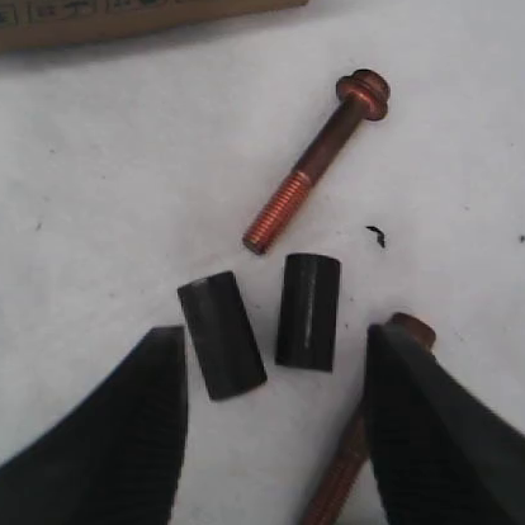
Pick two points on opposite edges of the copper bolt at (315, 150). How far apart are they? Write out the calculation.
Actual size: about 7.2 cm
Opposite edges: (246, 231), (380, 76)
Size in pixels = sqrt((380 - 246)^2 + (231 - 76)^2) = 205 px
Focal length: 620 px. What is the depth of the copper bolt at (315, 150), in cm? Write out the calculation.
Distance from the camera = focal length * actual size / size in pixels = 620 * 7.2 / 205 = 21.8 cm
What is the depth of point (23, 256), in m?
0.183
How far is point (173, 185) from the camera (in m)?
0.201
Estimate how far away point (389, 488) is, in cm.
10.2
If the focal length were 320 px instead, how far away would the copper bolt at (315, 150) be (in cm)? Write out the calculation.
Distance from the camera = focal length * actual size / size in pixels = 320 * 7.2 / 205 = 11.2 cm
